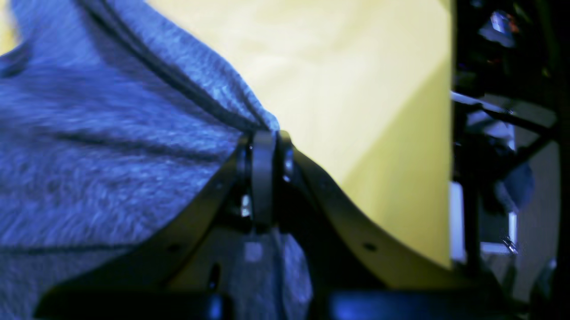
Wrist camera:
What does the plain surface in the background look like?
It is a smooth, plain yellow surface.
distance from camera to the spot at pixel x=159, y=294?
From the viewpoint of this photo, the spot at pixel x=159, y=294 is 3.6 cm away.
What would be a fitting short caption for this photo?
Gripper pinching blue-grey fabric
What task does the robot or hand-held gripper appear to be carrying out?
It seems to be gripping and handling a piece of fabric, perhaps to fold or move it.
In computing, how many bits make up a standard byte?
Eight bits
